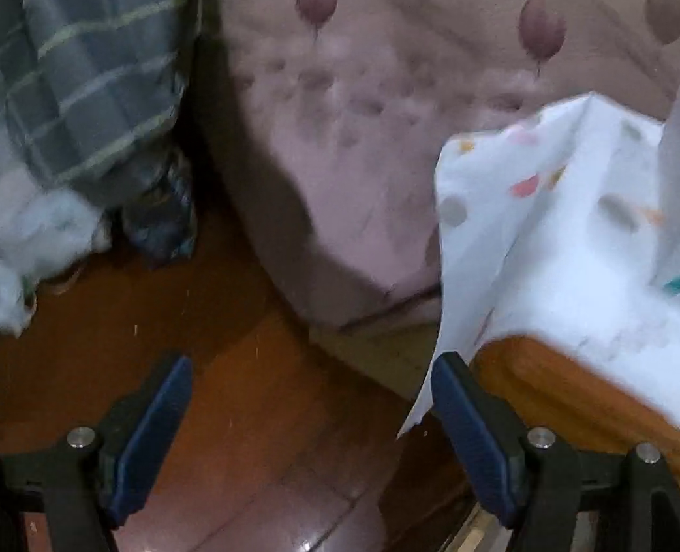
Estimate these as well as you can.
- quick q: pixel [523, 307] under 10 centimetres from the cam?
- no
- quick q: pixel [641, 177] under 10 centimetres from the cam?
- no
- quick q: pixel [186, 287] under 100 centimetres from the cam?
- yes
- quick q: pixel [171, 162] under 130 centimetres from the cam?
- yes
- quick q: pixel [633, 350] under 20 centimetres from the cam?
- yes
